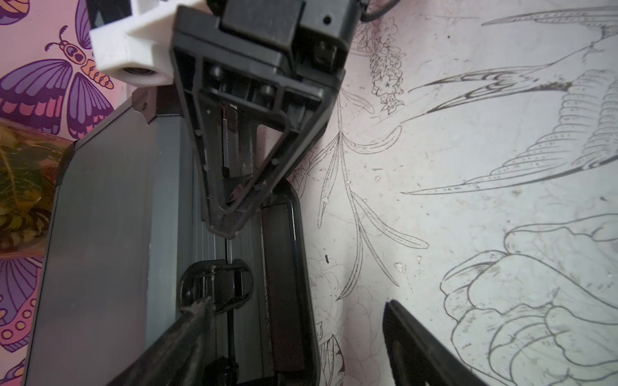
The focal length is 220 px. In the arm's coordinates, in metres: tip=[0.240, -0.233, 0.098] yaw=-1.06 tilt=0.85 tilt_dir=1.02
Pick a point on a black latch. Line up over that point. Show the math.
Black latch: pixel (215, 279)
Spot straight below the gripper: (355, 283)
Error right in the picture ≈ -0.067 m
Error up in the picture ≈ 0.008 m
Picture right, in the arm's axes = (cos(yaw), sin(yaw)) = (cos(-1.06), sin(-1.06)) = (0.489, -0.872)
Picture up, in the arm's axes = (-sin(yaw), cos(yaw)) = (0.872, 0.489)
Move = error right * picture right + error up * picture up = -0.067 * (0.489, -0.872) + 0.008 * (0.872, 0.489) = (-0.026, 0.062) m
New position = tip + move = (0.240, -0.233) + (-0.026, 0.062) = (0.214, -0.171) m
Length of the move = sqrt((-0.026)^2 + 0.062^2) = 0.067 m
Lined up already (within 0.02 m)? 0.067 >= 0.02, so no
